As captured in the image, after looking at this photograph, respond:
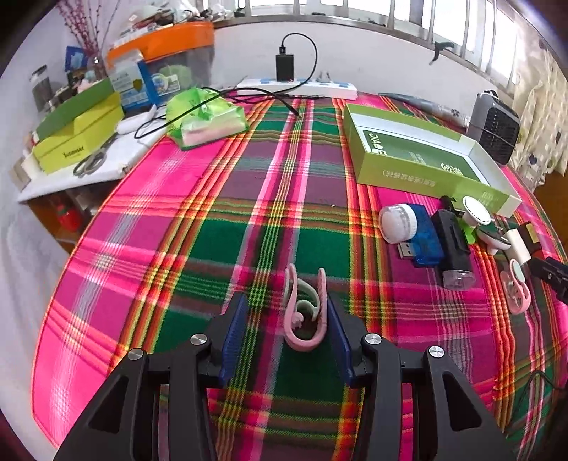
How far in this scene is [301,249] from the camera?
0.15m

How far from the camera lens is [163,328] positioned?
0.373 ft

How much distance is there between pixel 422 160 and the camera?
0.734 feet

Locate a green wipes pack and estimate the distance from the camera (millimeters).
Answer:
[206,117], 215 millimeters

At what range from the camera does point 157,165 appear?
22.4cm

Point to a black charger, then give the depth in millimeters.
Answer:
(285, 67), 347 millimeters

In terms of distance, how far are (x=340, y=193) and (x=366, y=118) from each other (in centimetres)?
16.6

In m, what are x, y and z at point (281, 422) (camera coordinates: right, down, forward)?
(-0.001, 0.092, 0.083)

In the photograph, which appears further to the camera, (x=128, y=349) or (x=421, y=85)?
(x=421, y=85)

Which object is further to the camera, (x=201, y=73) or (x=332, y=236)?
(x=201, y=73)

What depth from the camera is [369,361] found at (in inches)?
2.66

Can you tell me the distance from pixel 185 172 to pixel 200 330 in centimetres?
16.6

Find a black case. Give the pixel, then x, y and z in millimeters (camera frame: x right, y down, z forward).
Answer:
(453,245), at (125, 3, 125)

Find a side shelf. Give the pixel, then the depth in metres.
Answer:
(133, 142), 0.289 metres

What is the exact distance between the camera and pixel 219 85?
52.4cm

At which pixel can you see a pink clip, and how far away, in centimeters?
[306,312], 12.2 centimeters

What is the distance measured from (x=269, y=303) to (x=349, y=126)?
21.5 centimetres

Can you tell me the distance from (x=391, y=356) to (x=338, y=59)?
699 millimetres

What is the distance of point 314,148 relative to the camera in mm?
229

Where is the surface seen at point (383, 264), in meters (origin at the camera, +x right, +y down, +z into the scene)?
(0.070, 0.016, 0.139)

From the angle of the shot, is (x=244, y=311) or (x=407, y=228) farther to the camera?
(x=407, y=228)

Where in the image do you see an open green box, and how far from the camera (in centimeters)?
(422, 153), 23.5 centimeters

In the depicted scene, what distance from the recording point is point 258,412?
0.09 metres
